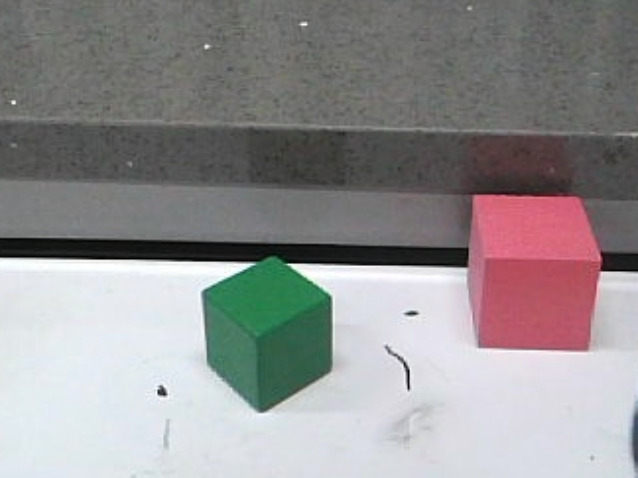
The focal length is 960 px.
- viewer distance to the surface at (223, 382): 20.2 in
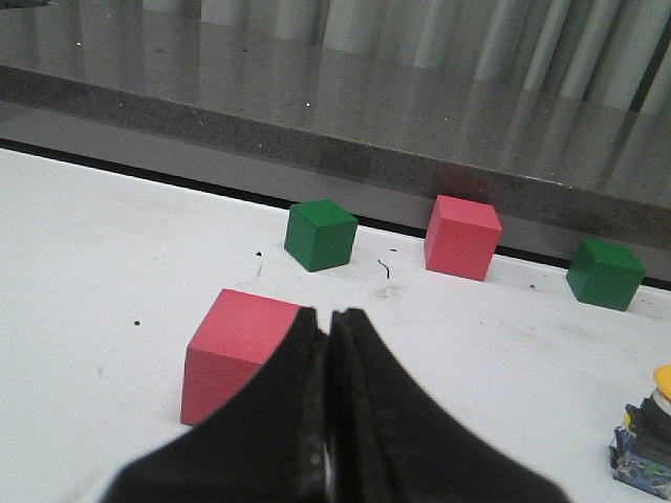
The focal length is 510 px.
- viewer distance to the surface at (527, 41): 42.7 in
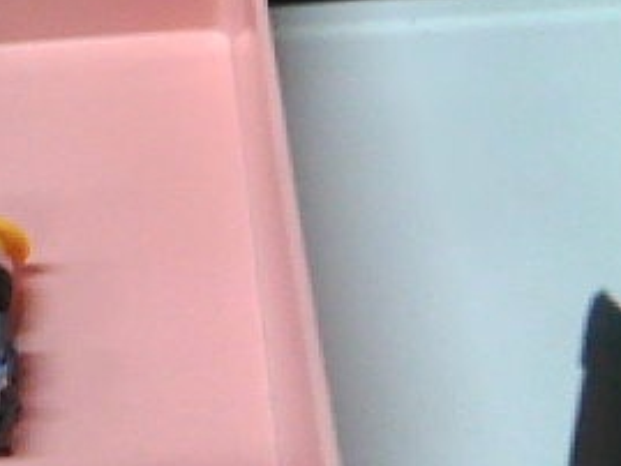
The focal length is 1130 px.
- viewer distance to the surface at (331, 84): 19.1 in
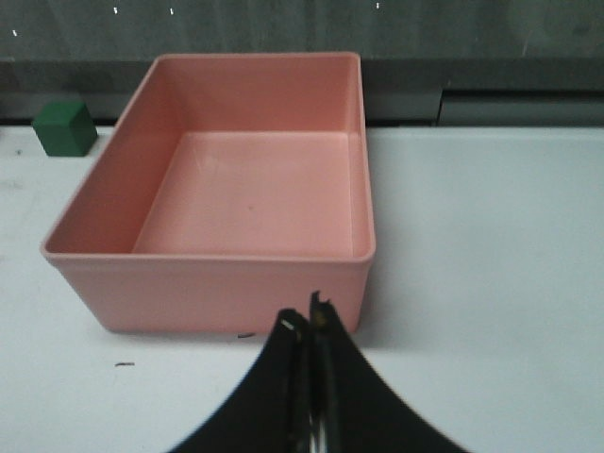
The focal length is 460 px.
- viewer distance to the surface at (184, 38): 23.9 in
